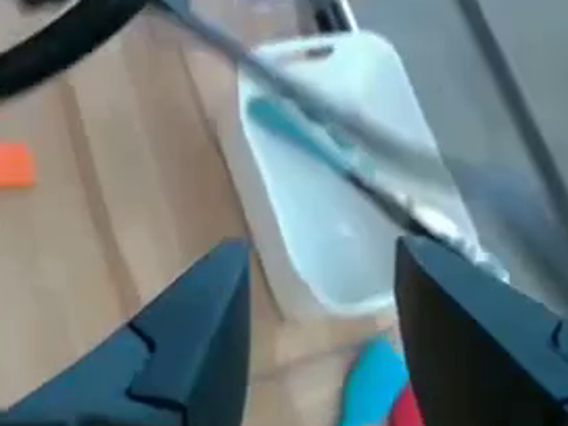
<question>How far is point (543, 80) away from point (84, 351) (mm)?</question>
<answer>1839 millimetres</answer>
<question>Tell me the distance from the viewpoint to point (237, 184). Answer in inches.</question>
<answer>20.5 inches</answer>
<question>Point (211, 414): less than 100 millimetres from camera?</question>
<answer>yes</answer>
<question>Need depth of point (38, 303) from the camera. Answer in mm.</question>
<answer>447 millimetres</answer>
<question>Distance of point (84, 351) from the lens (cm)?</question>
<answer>45.0 centimetres</answer>
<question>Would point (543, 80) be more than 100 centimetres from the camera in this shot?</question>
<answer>yes</answer>
